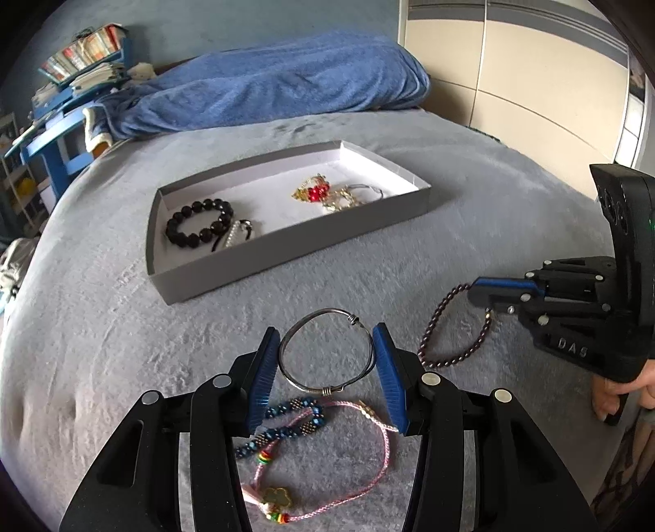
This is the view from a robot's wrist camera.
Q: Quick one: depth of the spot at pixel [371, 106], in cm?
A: Approx. 80.3 centimetres
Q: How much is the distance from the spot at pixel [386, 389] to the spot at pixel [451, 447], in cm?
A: Approx. 4.1 centimetres
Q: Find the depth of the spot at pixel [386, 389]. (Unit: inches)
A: Approx. 3.3 inches
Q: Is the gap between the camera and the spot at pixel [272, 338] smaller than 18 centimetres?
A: Yes
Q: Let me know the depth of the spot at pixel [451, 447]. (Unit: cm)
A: Approx. 4.5 centimetres
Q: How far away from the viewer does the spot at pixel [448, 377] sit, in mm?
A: Approx. 144 millimetres
